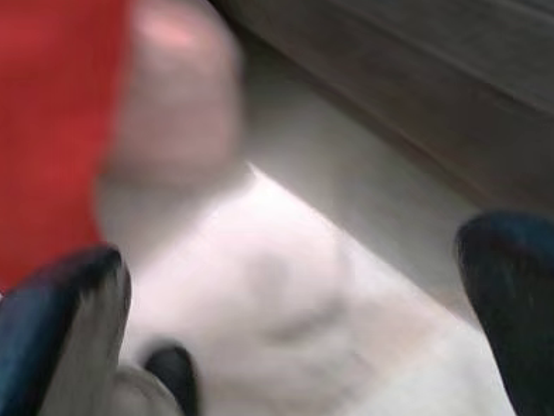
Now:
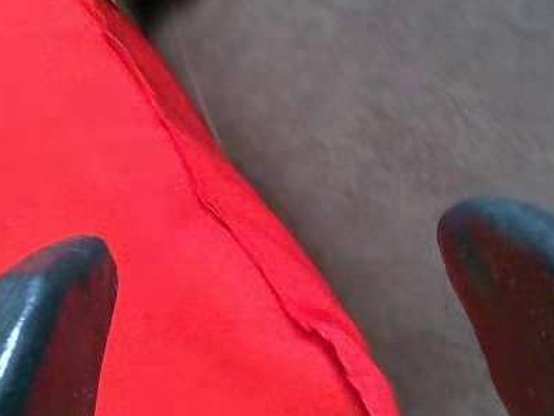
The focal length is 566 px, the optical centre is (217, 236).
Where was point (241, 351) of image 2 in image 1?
out of view
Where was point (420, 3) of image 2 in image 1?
out of view
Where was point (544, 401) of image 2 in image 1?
on the gripper
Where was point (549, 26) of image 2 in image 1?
out of view
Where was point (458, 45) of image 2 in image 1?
out of view
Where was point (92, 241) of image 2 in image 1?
on the gripper
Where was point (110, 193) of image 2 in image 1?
out of view
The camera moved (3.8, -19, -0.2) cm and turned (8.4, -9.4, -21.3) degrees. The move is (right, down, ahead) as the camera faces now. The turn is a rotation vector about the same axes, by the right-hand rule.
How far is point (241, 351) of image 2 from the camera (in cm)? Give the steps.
Match in image 1: out of view, so can't triangulate
Depth ≈ 20.6 cm
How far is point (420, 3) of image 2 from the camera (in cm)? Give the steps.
Match in image 1: out of view, so can't triangulate
Depth ≈ 25.7 cm
